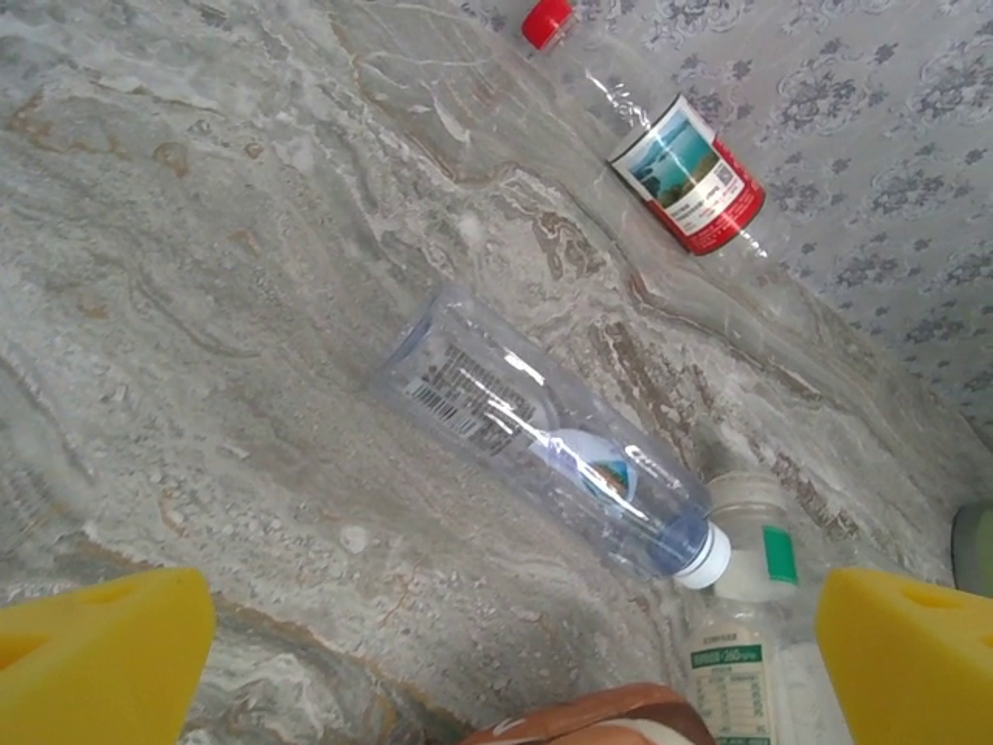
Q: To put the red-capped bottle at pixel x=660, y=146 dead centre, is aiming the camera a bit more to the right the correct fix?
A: yes
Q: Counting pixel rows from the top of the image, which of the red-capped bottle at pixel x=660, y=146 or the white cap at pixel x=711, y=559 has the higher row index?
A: the white cap
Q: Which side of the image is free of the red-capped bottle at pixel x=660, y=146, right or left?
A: left
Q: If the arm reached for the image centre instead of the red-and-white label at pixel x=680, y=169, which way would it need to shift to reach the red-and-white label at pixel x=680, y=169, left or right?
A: right
